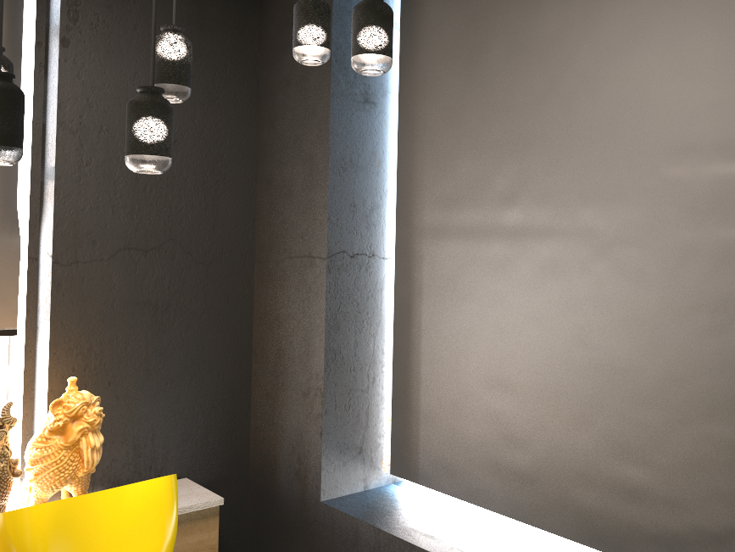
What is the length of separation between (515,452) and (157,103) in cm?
225

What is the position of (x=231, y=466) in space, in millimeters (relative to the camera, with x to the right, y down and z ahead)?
(-757, 1056, 4251)

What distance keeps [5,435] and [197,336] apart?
1179 millimetres

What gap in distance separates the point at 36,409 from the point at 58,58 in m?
1.70

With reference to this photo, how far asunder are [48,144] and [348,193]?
148cm

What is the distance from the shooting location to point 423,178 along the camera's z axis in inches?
151

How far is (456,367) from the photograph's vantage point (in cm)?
367

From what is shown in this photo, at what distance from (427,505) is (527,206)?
5.14 feet

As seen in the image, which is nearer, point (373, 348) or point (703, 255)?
point (703, 255)

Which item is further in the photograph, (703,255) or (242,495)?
(242,495)

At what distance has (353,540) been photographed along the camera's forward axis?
3.60 meters

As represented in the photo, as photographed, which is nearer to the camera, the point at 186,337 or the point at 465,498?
the point at 465,498

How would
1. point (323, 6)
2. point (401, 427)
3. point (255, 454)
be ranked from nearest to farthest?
1. point (323, 6)
2. point (401, 427)
3. point (255, 454)

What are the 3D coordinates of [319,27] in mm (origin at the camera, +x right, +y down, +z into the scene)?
(-154, -789, 2343)

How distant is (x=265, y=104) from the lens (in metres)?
4.19

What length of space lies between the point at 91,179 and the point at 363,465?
6.55 feet

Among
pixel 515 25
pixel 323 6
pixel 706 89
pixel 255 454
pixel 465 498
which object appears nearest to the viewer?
pixel 323 6

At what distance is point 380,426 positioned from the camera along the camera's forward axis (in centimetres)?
403

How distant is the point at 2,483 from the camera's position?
3129 mm

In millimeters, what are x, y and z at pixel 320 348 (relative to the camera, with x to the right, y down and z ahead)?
(-234, 360, 3798)

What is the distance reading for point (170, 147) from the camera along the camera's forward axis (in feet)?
6.65

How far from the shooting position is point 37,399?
3.71 m

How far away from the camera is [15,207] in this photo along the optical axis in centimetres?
370
